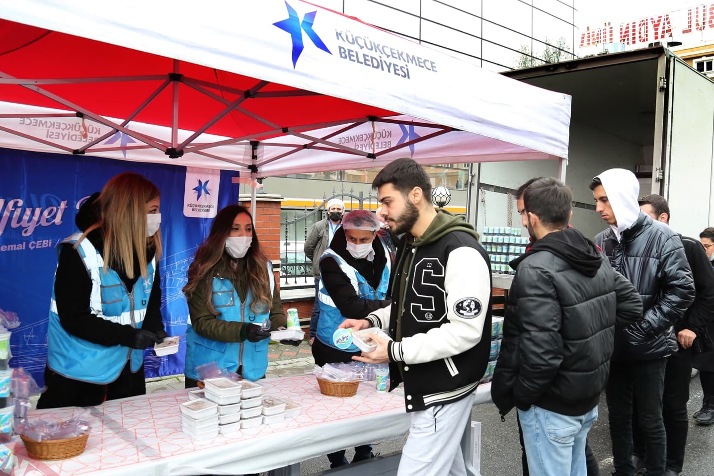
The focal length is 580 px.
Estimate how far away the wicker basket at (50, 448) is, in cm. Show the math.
Edges: (24, 445), (86, 443)
True size ≈ 22.5 cm
Size in pixels = √((86 − 24)² + (445 − 443)²) = 62 px
Depth = focal length × true size / size in pixels = 580 × 22.5 / 62 = 210.5 cm
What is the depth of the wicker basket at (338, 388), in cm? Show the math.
Edges: (316, 379), (359, 382)
True size ≈ 23.1 cm
Size in pixels = √((359 − 316)² + (382 − 379)²) = 43 px
Depth = focal length × true size / size in pixels = 580 × 23.1 / 43 = 311.6 cm
